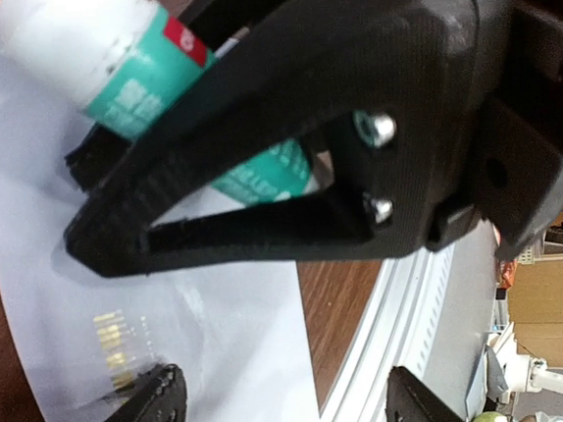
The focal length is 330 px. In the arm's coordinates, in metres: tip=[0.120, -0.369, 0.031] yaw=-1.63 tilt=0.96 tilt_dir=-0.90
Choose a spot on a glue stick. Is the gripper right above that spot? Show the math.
Glue stick: pixel (102, 42)
Going straight down, the gripper lands at: (229, 365)
Offset right in the picture ≈ -0.066 m
Offset up in the picture ≈ 0.067 m
Picture right, in the arm's axes = (cos(yaw), sin(yaw)) = (cos(-1.63), sin(-1.63)) = (-0.059, -0.998)
Picture up, in the arm's axes = (-sin(yaw), cos(yaw)) = (0.998, -0.059)
Move = offset right × picture right + offset up × picture up = -0.066 × (-0.059, -0.998) + 0.067 × (0.998, -0.059) = (0.071, 0.062) m
Target = tip + move = (0.120, -0.369) + (0.071, 0.062) = (0.191, -0.307) m
Length of the move = √(0.071² + 0.062²) = 0.094 m
Lined up (within 0.02 m)? 0.094 ≥ 0.02, so no
